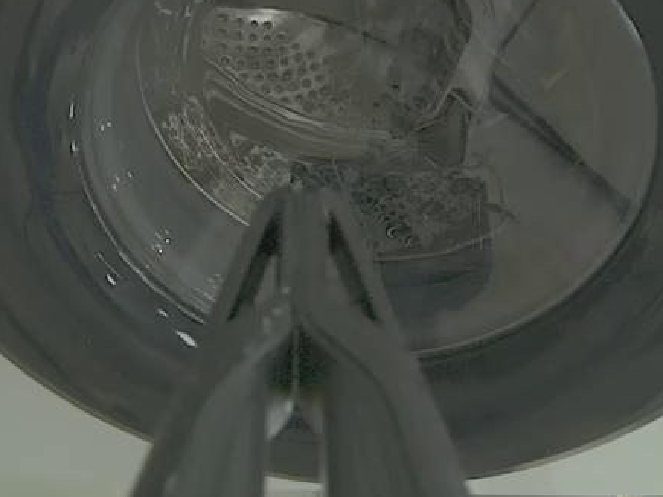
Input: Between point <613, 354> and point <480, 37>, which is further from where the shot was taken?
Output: Point <613, 354>
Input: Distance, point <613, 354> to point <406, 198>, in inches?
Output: Approximately 6.0 inches
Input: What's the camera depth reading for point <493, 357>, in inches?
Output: Approximately 19.1 inches
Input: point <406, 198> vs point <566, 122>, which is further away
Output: Point <406, 198>
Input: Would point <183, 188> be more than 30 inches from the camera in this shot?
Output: No
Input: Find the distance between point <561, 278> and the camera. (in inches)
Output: Approximately 17.6 inches
